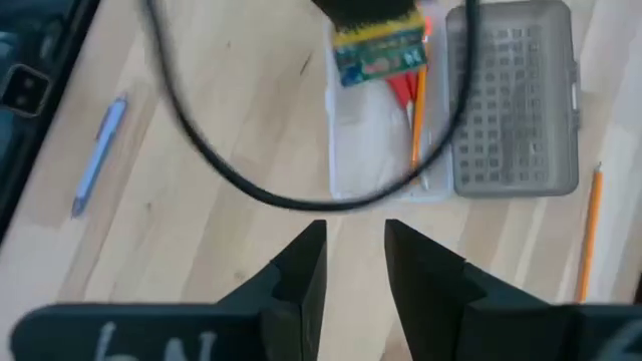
The range from the camera to the spot at (583,132) is 40.5 cm.
The direct distance between the spot at (345,297) and the spot at (410,294) works out to 30.5 cm.
The camera's distance to the spot at (62,336) comes out to 3.4 cm.
Between the spot at (410,294) and the spot at (317,89), the more distant from the lens is the spot at (317,89).
The z-distance from the camera to the spot at (345,297) is 36.9 cm.
In this image, the depth of the spot at (369,295) is roughly 37.2 cm.
The spot at (220,252) is at a depth of 35.7 cm.
